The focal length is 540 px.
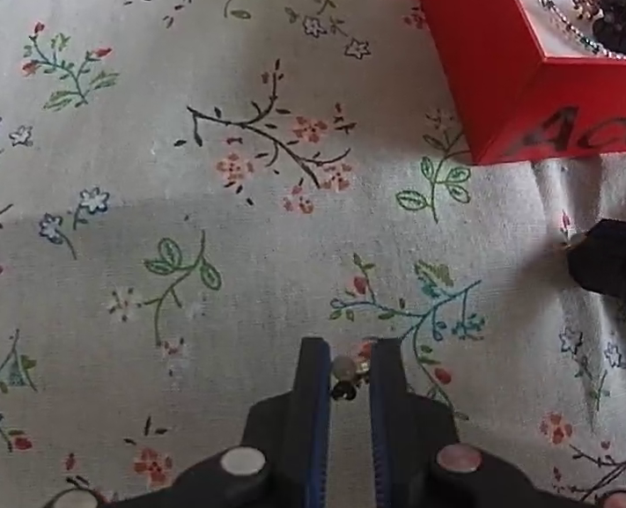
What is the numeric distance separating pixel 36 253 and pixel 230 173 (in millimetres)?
65

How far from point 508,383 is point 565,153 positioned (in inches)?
3.27

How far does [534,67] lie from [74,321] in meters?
0.144

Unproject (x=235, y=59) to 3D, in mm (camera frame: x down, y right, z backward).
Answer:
(-67, -27, -177)

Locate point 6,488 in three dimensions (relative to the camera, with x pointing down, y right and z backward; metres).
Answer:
(0.067, -0.087, -0.125)

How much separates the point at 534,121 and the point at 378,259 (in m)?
0.063

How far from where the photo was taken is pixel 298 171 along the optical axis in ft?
0.544

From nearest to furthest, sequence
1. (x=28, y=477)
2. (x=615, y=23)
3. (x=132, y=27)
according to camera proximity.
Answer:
(x=28, y=477)
(x=615, y=23)
(x=132, y=27)

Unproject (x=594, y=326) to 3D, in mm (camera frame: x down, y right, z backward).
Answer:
(25, 93, -161)

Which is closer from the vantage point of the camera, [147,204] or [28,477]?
[28,477]

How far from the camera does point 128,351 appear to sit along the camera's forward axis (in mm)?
145

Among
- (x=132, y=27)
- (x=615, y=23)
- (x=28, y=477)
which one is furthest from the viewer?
(x=132, y=27)

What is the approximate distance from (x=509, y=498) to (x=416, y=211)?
10.9cm

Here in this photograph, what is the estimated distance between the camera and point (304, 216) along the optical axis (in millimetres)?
162

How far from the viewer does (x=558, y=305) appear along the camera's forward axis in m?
0.163

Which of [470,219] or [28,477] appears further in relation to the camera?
[470,219]

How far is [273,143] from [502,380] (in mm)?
102

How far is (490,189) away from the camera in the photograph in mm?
173

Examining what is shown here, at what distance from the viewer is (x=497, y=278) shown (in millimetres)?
163

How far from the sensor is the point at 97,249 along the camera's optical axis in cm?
15.1

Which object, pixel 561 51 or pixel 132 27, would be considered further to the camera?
pixel 132 27

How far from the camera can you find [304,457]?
83 mm

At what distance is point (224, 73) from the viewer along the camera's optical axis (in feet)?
0.572
